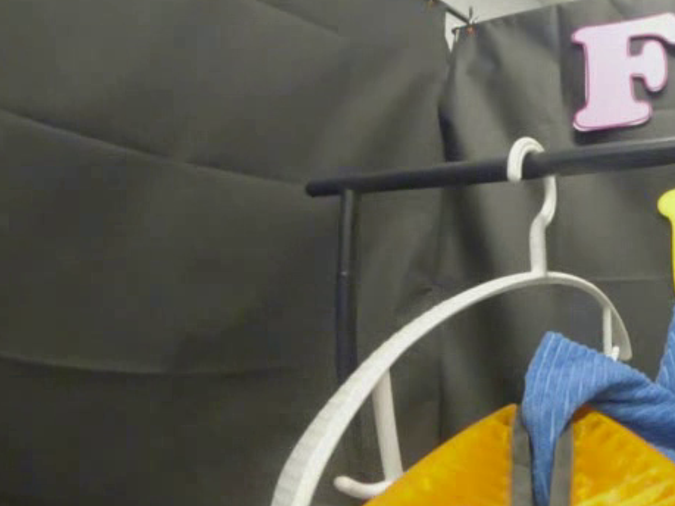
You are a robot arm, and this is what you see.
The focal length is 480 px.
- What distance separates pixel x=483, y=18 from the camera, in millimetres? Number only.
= 1292
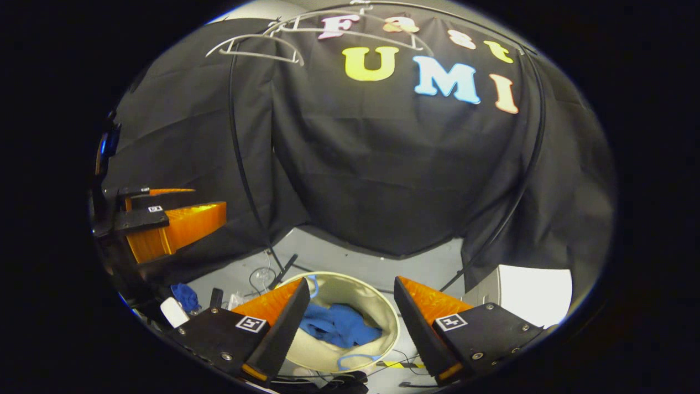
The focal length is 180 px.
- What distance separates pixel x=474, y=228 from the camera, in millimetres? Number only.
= 1066
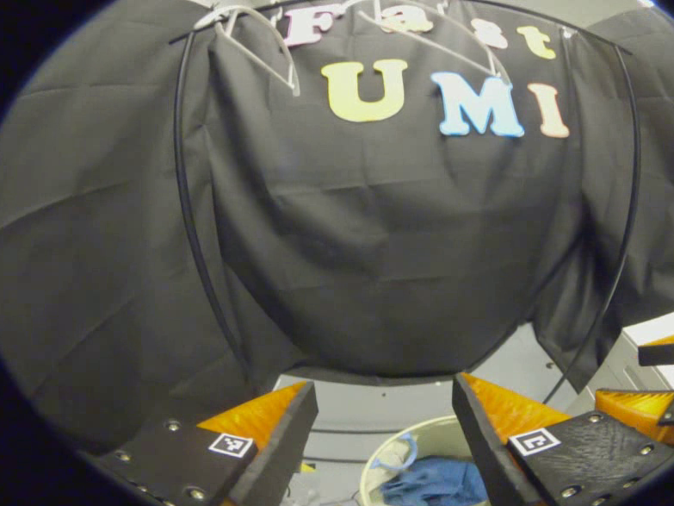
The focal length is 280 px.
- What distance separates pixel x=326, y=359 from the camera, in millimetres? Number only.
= 1222
